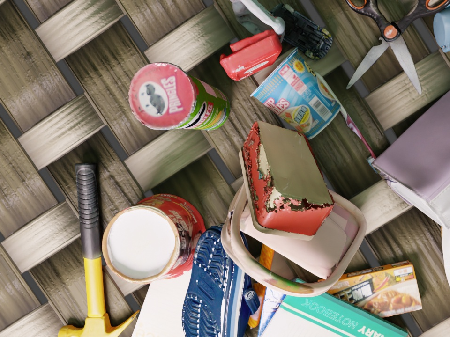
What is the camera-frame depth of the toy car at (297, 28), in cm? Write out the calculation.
Edge pixels: (270, 12), (329, 50)
Physical size parallel to the image plane ≈ 10.6 cm
Apparent size = √((329 - 270)² + (50 - 12)²) = 70 px
Focal length ≈ 430 px
Distance = focal length × physical size / apparent size = 430 × 10.6 / 70 = 65.1 cm
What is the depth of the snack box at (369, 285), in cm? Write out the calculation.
Edge pixels: (328, 293), (415, 273)
Physical size parallel to the image plane ≈ 14.2 cm
Apparent size = √((415 - 328)² + (293 - 273)²) = 89 px
Distance = focal length × physical size / apparent size = 430 × 14.2 / 89 = 68.6 cm
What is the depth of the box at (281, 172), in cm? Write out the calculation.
Edge pixels: (274, 125), (298, 239)
Physical size parallel to the image plane ≈ 15.2 cm
Apparent size = √((298 - 274)² + (239 - 125)²) = 116 px
Distance = focal length × physical size / apparent size = 430 × 15.2 / 116 = 56.3 cm
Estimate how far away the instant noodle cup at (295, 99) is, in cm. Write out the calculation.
Edge pixels: (272, 70), (329, 124)
Physical size parallel to the image plane ≈ 11.5 cm
Apparent size = √((329 - 272)² + (124 - 70)²) = 79 px
Distance = focal length × physical size / apparent size = 430 × 11.5 / 79 = 62.6 cm
